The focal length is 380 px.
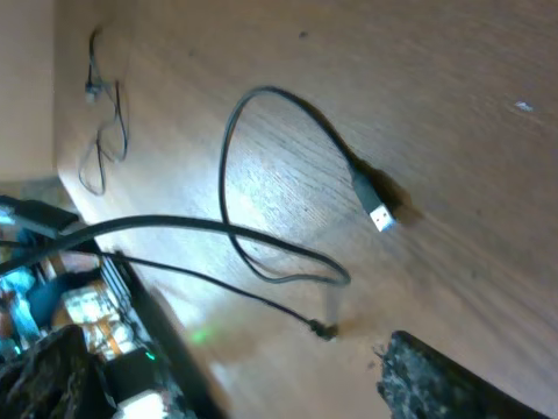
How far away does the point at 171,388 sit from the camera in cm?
46.3

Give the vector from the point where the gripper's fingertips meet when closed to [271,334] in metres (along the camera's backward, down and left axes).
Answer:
(-0.263, 0.083, -0.002)

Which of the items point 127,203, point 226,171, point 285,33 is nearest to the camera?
point 285,33

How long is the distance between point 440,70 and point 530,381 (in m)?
0.17

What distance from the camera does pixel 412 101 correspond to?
0.23 metres

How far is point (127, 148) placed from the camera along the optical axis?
51.8cm

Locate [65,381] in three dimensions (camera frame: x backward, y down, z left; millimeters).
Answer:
(-79, 38, 47)

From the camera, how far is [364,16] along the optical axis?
24.2cm

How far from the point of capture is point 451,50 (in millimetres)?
212

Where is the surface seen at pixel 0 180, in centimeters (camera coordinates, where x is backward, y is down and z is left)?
(-74.0, -6.1, 59.2)

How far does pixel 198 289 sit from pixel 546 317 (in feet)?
1.09

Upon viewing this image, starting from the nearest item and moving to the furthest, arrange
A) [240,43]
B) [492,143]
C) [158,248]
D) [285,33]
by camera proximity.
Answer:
[492,143] → [285,33] → [240,43] → [158,248]

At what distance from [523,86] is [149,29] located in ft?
1.27

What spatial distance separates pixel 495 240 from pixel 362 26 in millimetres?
150

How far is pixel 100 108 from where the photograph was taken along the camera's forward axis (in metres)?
0.56

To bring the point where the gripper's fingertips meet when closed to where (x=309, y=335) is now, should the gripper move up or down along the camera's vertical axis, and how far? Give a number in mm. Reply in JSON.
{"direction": "down", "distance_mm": 71}

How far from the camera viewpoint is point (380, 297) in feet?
0.88

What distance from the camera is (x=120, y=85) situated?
501mm

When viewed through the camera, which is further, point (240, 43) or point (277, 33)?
point (240, 43)

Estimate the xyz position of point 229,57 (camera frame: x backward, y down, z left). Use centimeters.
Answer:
(-33.6, -13.7, 4.5)

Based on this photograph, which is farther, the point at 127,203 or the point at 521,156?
the point at 127,203

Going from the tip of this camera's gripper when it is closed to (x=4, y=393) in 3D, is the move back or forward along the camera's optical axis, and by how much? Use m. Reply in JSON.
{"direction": "back", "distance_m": 0.037}

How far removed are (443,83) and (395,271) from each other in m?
0.12

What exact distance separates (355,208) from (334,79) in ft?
0.30

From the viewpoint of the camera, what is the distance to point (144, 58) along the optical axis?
44.3cm

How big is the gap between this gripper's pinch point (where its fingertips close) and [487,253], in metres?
0.17

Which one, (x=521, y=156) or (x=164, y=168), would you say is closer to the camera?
(x=521, y=156)
